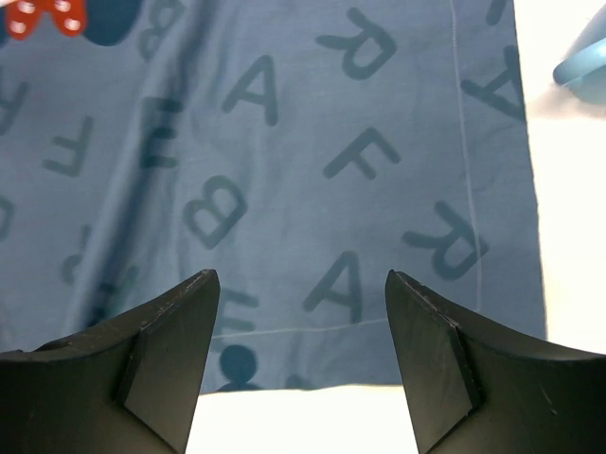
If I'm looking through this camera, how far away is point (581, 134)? around 29.0 cm
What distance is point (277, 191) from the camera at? around 31.4 cm
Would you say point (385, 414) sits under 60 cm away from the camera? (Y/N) Y
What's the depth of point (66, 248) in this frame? around 33.6 cm
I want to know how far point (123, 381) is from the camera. around 7.4 cm
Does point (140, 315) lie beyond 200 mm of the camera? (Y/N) N
